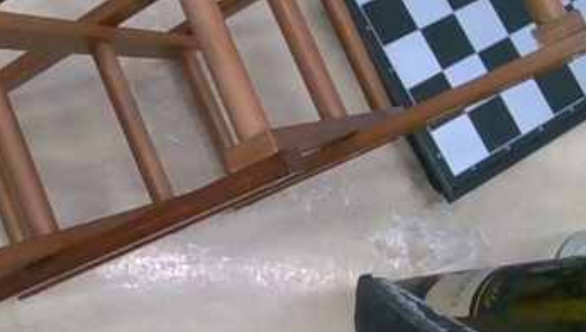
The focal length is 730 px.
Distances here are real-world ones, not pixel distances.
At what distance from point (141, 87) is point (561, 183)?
343 millimetres

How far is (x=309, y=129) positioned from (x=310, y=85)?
0.076 meters

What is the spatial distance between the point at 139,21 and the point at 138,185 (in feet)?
0.387

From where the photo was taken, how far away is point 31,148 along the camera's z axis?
456mm

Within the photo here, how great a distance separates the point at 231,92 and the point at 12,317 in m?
0.256

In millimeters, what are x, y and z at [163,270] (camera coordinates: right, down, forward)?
(-87, 69, 473)

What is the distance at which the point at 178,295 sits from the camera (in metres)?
0.474

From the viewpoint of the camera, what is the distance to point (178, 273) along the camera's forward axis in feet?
1.565

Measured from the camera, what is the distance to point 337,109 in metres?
0.359

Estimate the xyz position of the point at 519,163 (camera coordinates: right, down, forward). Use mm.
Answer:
(173, -2, 602)

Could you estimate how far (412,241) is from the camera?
550mm

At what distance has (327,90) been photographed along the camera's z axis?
35.9 cm

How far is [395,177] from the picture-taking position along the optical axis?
55.6 centimetres

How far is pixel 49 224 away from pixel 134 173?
19.4 cm

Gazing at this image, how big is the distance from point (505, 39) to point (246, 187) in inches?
15.62

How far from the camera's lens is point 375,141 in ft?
1.149

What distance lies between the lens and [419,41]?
565 mm

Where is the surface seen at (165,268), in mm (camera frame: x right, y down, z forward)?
(-86, 68, 474)
